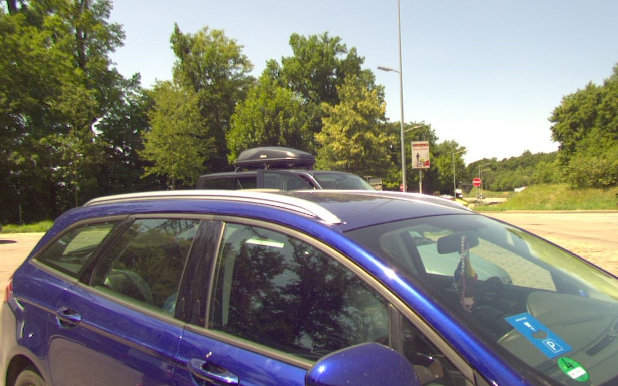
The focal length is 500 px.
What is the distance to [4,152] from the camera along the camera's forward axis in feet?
83.1

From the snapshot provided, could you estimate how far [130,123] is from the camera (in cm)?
3922

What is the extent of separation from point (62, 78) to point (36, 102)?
16.8 ft

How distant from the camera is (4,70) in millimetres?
26864

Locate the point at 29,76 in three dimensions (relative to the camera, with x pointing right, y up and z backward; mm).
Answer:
(-14482, 5884, -26560)

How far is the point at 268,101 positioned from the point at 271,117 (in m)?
1.09

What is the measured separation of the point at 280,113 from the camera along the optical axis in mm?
36136

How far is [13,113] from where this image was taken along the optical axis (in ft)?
88.5

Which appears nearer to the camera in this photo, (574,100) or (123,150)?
(123,150)

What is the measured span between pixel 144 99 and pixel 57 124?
15166 mm

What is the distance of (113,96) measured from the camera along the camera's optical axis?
45.3m

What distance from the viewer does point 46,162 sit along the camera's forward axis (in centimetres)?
2876

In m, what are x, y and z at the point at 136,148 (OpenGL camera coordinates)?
(-12.84, 3.23, -37.94)

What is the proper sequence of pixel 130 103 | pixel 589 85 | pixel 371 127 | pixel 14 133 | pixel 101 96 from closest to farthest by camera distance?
pixel 371 127 < pixel 14 133 < pixel 101 96 < pixel 130 103 < pixel 589 85

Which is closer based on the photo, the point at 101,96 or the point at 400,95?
the point at 400,95

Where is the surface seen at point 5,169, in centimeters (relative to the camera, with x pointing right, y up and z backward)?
(-1606, 120, -2716)

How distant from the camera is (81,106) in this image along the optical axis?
29.0 meters

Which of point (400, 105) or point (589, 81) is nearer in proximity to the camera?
point (400, 105)

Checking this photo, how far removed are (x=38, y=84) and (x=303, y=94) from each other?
47232mm

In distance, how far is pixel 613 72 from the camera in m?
47.9

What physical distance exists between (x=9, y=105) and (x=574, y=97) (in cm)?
4782

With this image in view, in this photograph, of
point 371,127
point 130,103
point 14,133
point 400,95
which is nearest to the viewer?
point 371,127

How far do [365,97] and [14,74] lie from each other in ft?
70.0
